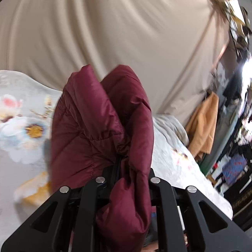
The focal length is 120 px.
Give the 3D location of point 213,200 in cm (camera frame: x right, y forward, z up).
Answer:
(45.3, 40.2, -38.8)

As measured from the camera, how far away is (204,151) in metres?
0.804

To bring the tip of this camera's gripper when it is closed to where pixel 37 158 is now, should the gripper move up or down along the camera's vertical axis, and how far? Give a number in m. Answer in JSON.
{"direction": "down", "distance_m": 0.053}

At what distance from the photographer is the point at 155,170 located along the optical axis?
18.06 inches

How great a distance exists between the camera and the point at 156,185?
70 mm

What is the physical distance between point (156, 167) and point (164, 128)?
0.336m

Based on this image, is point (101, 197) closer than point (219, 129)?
Yes

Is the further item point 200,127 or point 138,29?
point 200,127

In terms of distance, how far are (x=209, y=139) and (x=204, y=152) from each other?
0.366 ft

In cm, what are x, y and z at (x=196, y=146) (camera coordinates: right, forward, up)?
(53.9, 78.8, -15.3)

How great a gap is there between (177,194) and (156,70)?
648mm

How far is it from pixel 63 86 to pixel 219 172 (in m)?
3.843

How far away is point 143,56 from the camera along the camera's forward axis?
1.663 ft

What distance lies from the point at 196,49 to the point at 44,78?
915 mm

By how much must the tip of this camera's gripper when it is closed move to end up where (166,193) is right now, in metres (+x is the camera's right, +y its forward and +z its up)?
(0.023, -0.070, -0.006)

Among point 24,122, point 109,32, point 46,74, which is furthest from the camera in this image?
point 46,74

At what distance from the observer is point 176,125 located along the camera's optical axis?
78.4 centimetres

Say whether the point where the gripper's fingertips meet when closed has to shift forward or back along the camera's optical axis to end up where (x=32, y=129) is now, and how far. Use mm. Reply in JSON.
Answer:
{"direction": "forward", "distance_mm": 179}

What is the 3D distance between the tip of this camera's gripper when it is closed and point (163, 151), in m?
0.533

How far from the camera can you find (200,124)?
0.768 m

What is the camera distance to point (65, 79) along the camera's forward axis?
1.585 ft

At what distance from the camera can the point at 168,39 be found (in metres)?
0.467

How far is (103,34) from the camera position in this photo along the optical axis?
37.8 cm

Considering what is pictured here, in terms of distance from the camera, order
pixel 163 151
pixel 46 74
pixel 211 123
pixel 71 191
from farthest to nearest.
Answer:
pixel 211 123
pixel 163 151
pixel 46 74
pixel 71 191

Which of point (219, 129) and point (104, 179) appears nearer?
point (104, 179)

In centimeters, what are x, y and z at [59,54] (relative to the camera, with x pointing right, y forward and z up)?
(-28.6, 38.4, 30.3)

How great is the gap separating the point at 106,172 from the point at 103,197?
2.4 cm
